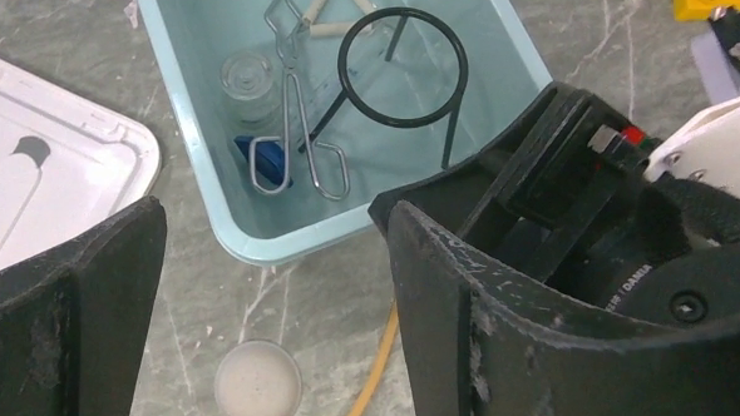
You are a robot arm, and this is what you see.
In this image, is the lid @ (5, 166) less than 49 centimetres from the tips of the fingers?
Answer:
yes
